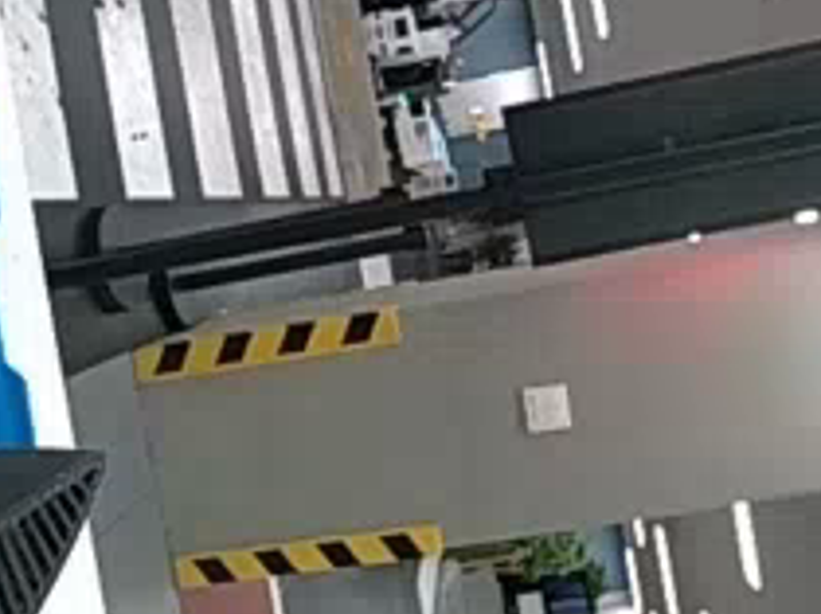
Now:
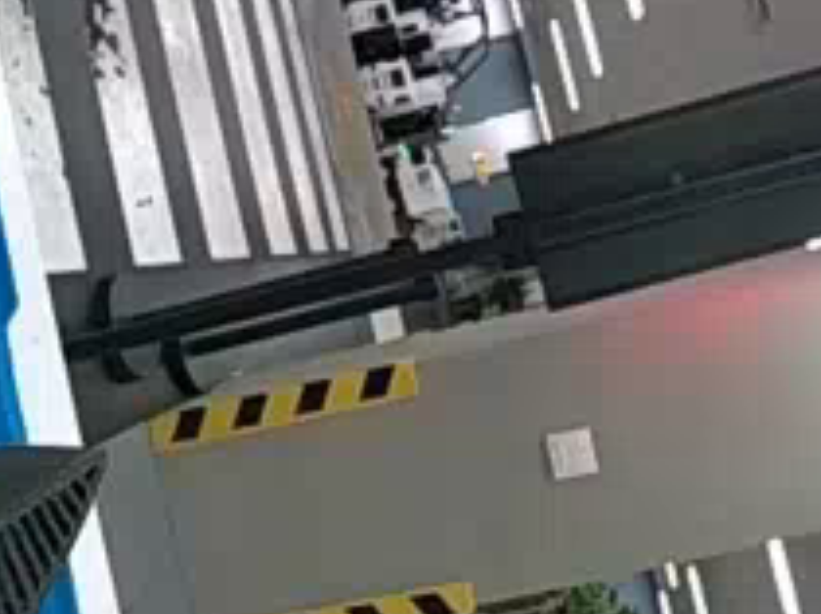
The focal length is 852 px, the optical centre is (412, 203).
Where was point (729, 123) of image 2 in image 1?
[725, 91]
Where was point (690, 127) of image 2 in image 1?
[686, 92]
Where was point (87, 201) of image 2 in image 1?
[83, 134]
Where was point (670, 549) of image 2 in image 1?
[640, 505]
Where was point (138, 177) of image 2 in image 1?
[134, 111]
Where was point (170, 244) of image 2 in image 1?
[162, 179]
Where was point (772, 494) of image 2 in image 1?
[745, 459]
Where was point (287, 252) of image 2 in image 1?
[280, 194]
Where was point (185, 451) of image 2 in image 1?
[169, 384]
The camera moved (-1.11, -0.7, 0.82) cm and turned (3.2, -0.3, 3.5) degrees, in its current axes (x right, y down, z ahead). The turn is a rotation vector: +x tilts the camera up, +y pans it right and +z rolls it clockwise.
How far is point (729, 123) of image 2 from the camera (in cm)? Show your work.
Same point in image 1: (725, 91)
Lens distortion: small
With the camera's turn undone = (725, 91) rotated by (-3.2, 0.3, -3.5) degrees = (722, 120)
Shift in x = 722 - 729 = -7 px, too small to triangulate
Depth by eye ≈ 171.4 cm
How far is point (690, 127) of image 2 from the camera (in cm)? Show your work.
Same point in image 1: (686, 92)
Lens distortion: small
With the camera's turn undone = (686, 92) rotated by (-3.2, 0.3, -3.5) degrees = (683, 123)
Shift in x = 683 - 690 = -7 px, too small to triangulate
Depth by eye ≈ 172.8 cm
